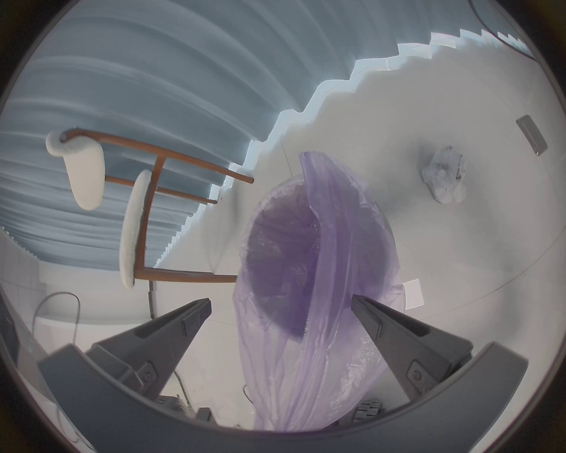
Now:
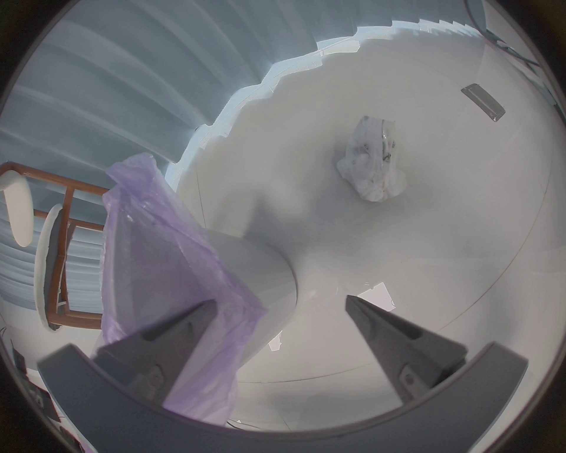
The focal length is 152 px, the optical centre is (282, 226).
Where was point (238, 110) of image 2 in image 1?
[326, 101]
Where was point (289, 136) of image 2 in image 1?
[382, 138]
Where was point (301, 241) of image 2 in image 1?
[389, 223]
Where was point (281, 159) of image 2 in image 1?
[375, 156]
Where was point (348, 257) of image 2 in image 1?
[420, 239]
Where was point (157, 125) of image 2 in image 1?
[248, 106]
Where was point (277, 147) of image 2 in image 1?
[371, 145]
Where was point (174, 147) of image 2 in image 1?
[261, 127]
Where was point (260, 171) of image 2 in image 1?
[356, 163]
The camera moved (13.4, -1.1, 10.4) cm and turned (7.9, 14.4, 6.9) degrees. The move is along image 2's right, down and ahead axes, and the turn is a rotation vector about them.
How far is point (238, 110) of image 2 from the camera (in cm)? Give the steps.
Same point in image 1: (326, 101)
Lens distortion: too large to triangulate
Depth by eye ≈ 42.9 cm
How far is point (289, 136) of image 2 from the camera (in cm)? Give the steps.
Same point in image 1: (382, 138)
Lens distortion: too large to triangulate
Depth by eye ≈ 31.4 cm
